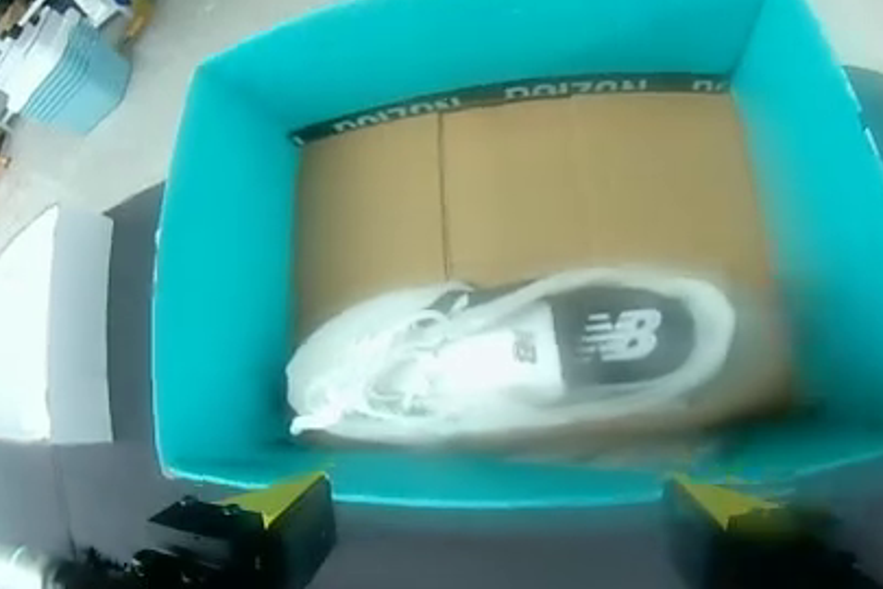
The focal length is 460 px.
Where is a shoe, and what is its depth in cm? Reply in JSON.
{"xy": [421, 365], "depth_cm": 24.8}
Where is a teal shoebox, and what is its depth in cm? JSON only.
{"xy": [727, 20], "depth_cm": 24.0}
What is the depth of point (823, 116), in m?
0.198
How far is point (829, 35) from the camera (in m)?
0.319
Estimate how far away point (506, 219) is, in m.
0.342
